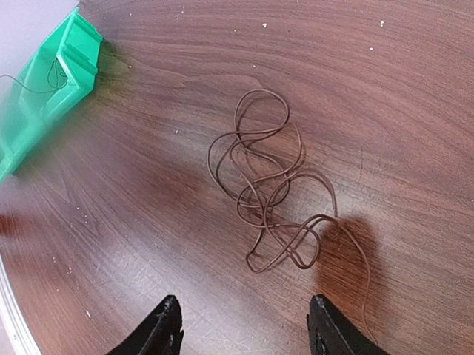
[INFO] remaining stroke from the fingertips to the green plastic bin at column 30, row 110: 240 millimetres
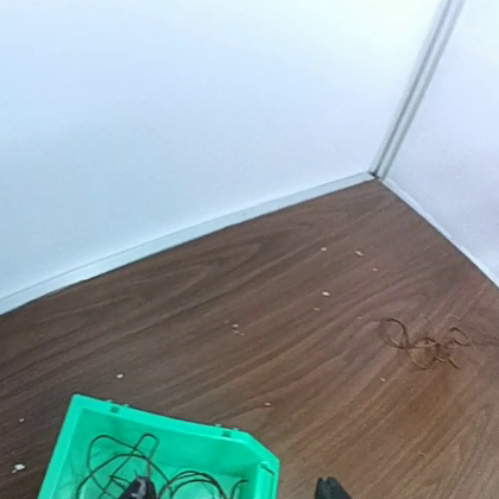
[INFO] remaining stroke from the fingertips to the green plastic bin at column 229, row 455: 167 millimetres
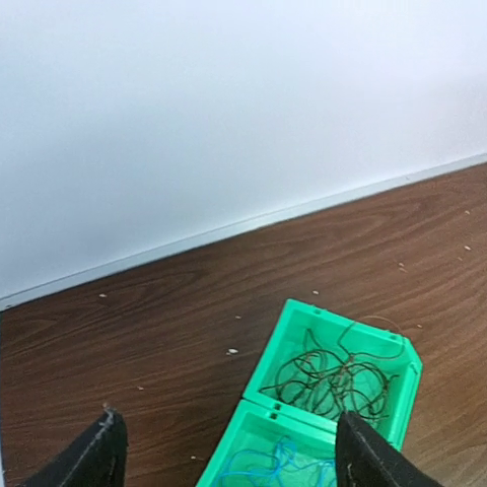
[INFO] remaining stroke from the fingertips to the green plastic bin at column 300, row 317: 242 millimetres
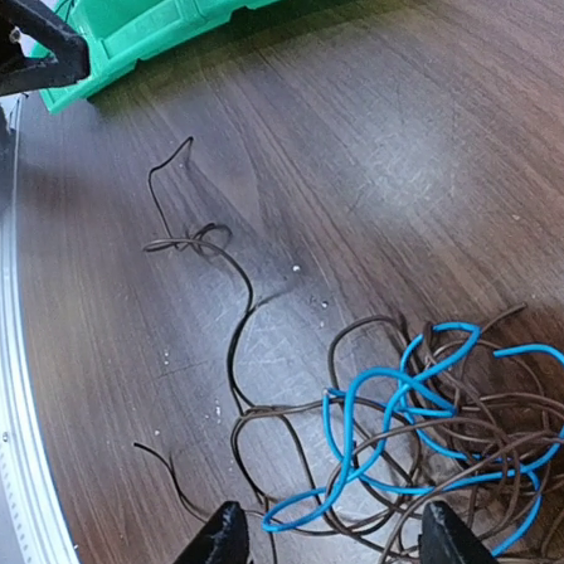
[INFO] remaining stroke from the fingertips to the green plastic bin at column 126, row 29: 236 millimetres
